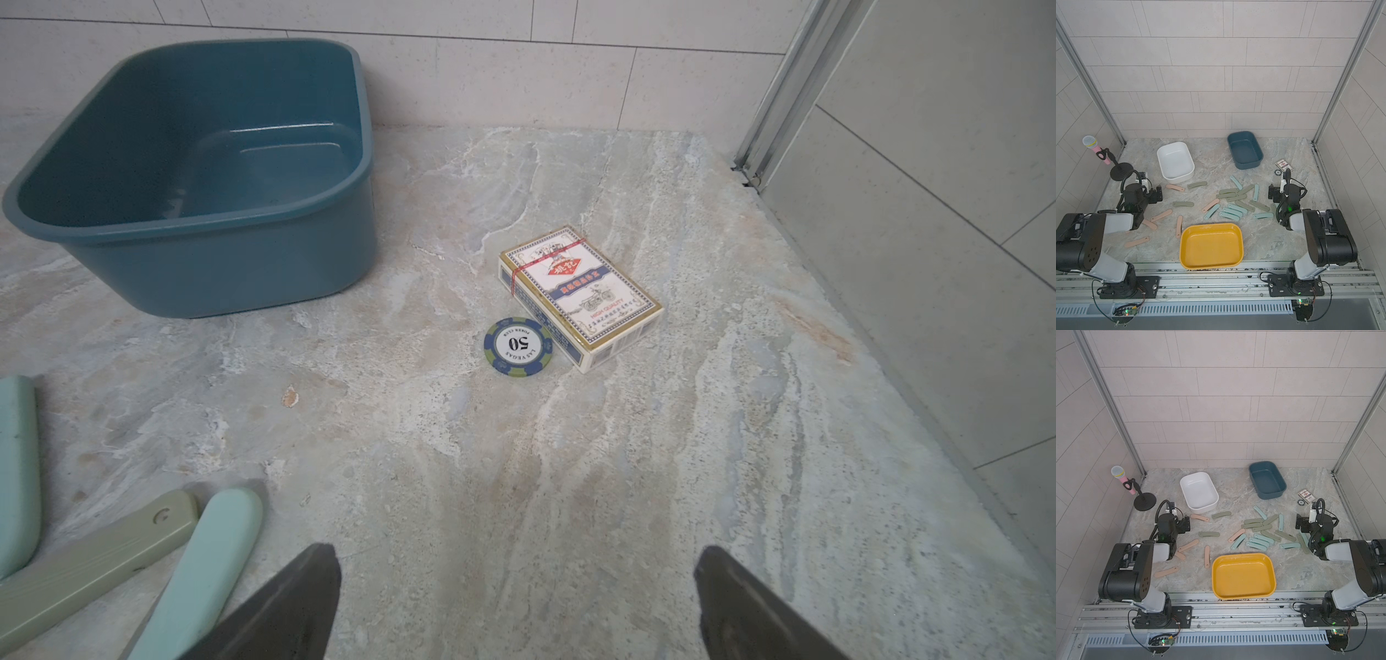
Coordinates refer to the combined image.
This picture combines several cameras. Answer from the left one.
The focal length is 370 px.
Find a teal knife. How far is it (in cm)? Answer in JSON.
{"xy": [199, 571], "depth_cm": 14.3}
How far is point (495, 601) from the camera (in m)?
0.144
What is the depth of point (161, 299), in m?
0.194
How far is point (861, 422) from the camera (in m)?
0.200
